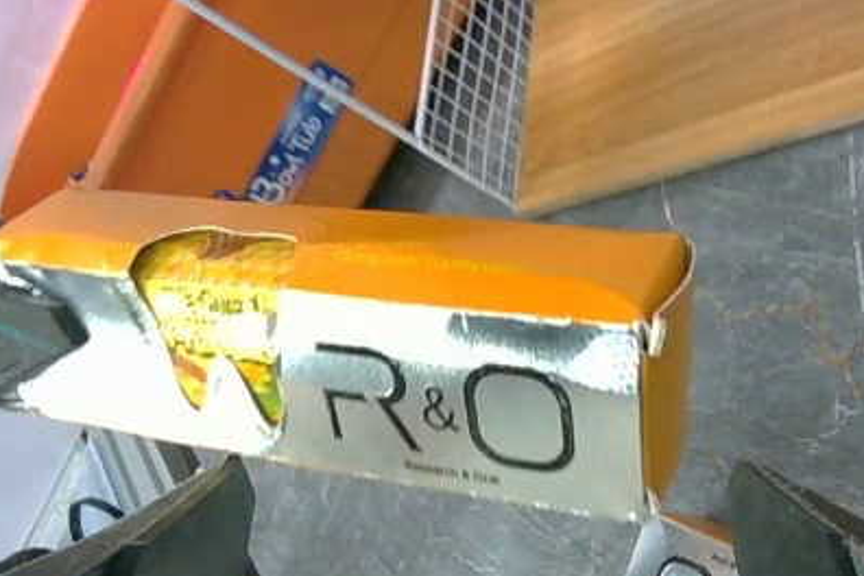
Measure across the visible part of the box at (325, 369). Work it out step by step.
Actual span ≈ 6.2 cm
Endpoints: (318, 468), (337, 211)
Span in the image = √((337 − 318)² + (468 − 211)²) = 258 px
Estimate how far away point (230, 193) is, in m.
0.472
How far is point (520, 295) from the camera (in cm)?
16.7
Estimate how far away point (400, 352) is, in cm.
18.1
